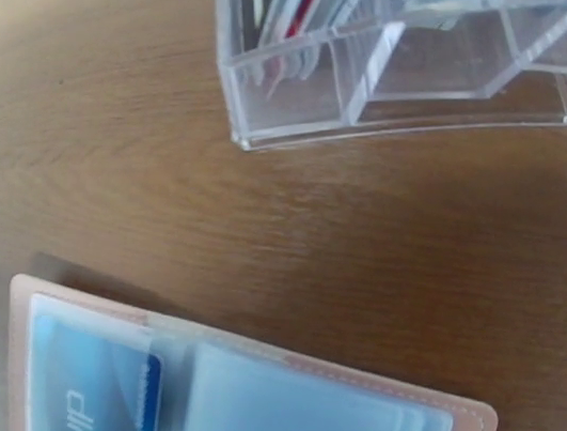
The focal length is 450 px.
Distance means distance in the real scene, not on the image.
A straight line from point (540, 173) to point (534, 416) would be 0.064m long.
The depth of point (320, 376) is 0.113m.
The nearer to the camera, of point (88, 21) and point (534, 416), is point (534, 416).
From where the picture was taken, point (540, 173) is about 0.103m away.
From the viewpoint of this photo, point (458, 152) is 0.110m away.
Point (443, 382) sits 0.105m from the camera.
